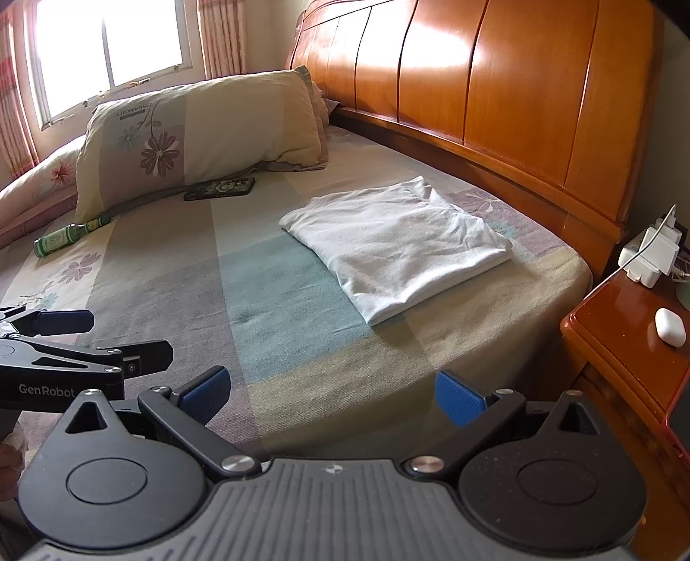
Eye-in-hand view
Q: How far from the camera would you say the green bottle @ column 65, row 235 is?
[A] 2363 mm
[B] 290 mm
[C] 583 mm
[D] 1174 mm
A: C
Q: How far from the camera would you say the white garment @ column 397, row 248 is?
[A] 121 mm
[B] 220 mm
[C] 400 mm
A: C
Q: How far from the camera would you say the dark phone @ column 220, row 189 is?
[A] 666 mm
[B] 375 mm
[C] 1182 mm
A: A
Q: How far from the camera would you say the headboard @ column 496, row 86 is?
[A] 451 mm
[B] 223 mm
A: A
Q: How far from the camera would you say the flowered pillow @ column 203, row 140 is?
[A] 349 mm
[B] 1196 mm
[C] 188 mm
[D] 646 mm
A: D
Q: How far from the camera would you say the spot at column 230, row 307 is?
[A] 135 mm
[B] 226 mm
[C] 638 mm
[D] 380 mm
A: D
